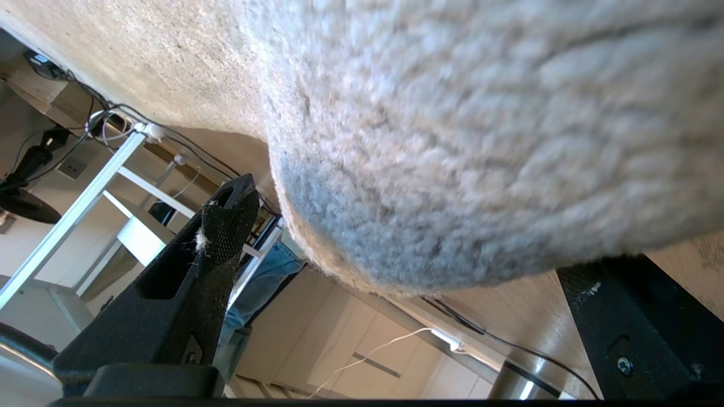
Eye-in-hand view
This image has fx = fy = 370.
From where this photo was taken, how far away is the spot at pixel (115, 47)?
A) 0.447 meters
B) 0.109 meters
C) 0.175 meters
D) 0.279 meters
A
Find the depth of the spot at pixel (29, 222).
A) 2.071 meters
B) 1.002 meters
A
Looking at this photo, what's the depth of the spot at pixel (272, 278)?
A) 1.642 meters
B) 2.836 meters
A
The spot at pixel (67, 95) — depth?
A) 0.650 meters
B) 0.306 meters
C) 0.144 meters
D) 1.381 meters
D
Could you figure out which of the spot at pixel (673, 264) and the spot at pixel (230, 76) is farther away?
A) the spot at pixel (673, 264)
B) the spot at pixel (230, 76)
B
Find the real distance, not the image one, between the spot at pixel (230, 76) and the spot at pixel (272, 278).
A) 1.445 meters
B) 5.447 meters
C) 2.806 meters
A
Please estimate how far the spot at pixel (29, 222) lies from the spot at pixel (115, 47).
A) 2.283 meters
B) 1.155 meters
A
What's the camera's distance to the spot at pixel (143, 47)?
A) 0.165 meters
B) 0.362 meters
C) 0.795 meters
B
